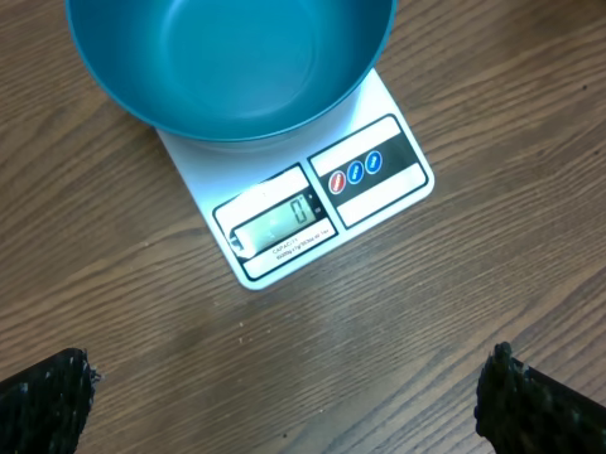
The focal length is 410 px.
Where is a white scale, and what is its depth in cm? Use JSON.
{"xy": [294, 189], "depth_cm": 27.6}
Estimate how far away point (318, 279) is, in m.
0.289
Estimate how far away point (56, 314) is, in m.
0.285
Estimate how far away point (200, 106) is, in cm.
26.3
